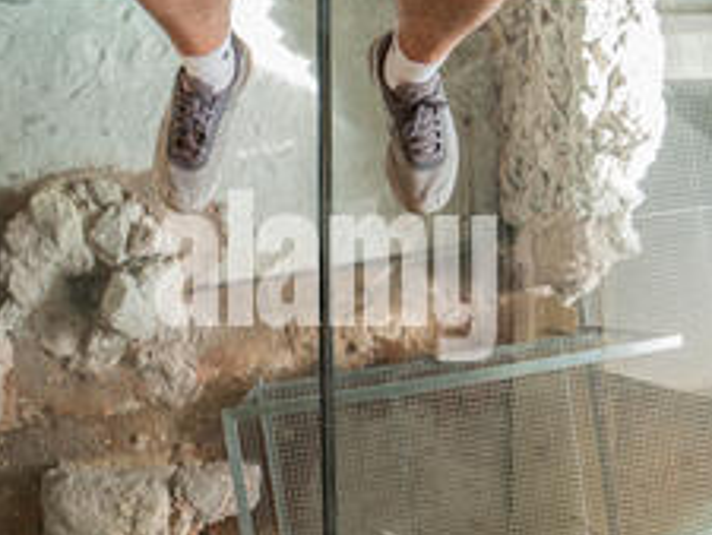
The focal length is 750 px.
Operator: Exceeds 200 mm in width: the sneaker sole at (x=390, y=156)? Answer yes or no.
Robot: No
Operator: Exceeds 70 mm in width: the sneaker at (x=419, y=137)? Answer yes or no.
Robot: Yes
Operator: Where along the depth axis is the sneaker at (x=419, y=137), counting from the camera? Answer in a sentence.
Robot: From where the picture was taken, the sneaker at (x=419, y=137) is about 1089 mm away.
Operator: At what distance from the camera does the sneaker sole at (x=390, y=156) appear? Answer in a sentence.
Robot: The sneaker sole at (x=390, y=156) appears at a camera distance of 1153 mm.
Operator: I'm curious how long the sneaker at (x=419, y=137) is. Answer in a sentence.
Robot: Measured end to end, the sneaker at (x=419, y=137) is approximately 271 mm.
